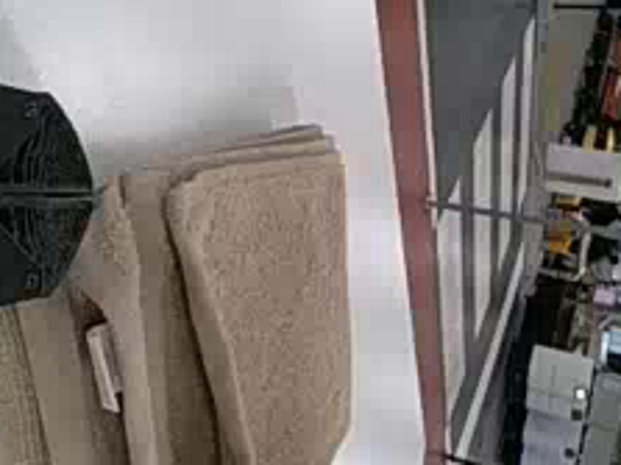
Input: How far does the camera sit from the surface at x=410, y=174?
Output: 329.3 centimetres
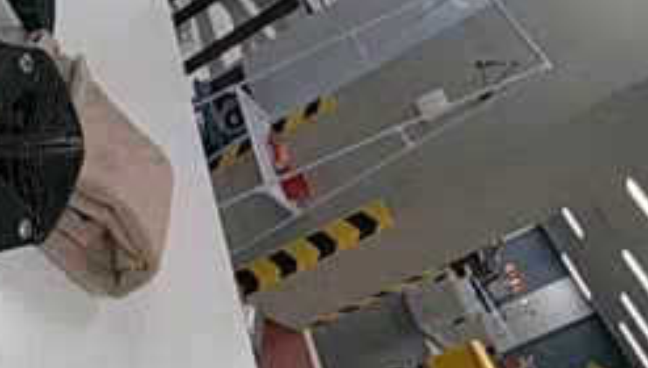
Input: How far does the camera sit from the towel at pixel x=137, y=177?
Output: 44.3 centimetres
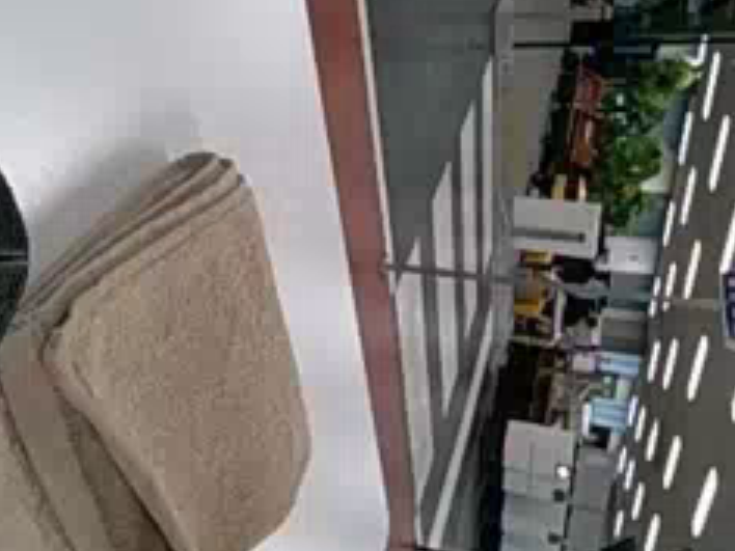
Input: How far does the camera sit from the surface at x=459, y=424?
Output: 685.9 centimetres
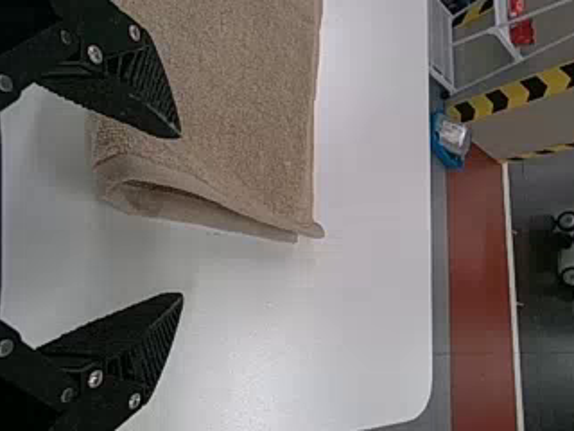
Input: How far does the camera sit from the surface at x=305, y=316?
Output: 30.6 centimetres
